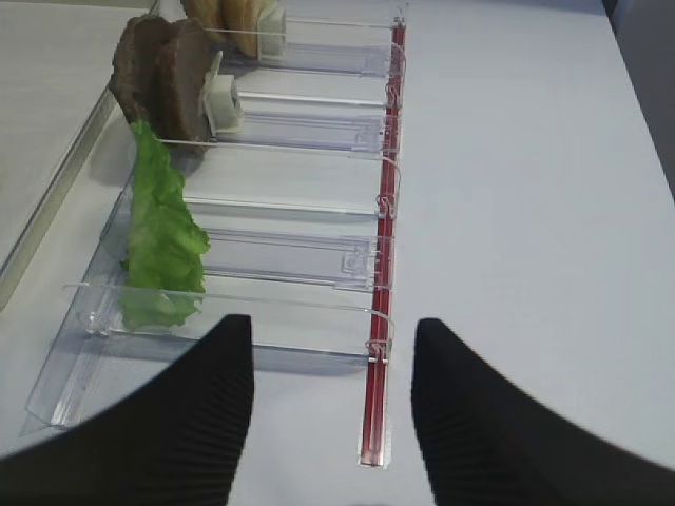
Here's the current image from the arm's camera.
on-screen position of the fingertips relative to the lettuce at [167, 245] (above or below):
Below
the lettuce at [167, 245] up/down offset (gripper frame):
Down by 34 mm
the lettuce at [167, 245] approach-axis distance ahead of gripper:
144 mm
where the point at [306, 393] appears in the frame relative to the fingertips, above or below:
Below
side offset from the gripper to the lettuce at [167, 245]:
Left by 89 mm
